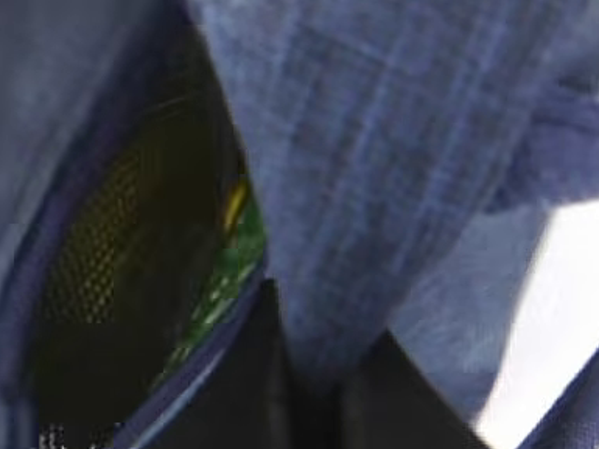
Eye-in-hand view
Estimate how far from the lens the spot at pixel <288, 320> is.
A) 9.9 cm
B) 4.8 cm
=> A
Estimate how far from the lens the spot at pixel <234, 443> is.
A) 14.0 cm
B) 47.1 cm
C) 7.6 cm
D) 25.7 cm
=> C
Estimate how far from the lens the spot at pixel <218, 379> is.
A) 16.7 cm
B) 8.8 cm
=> B
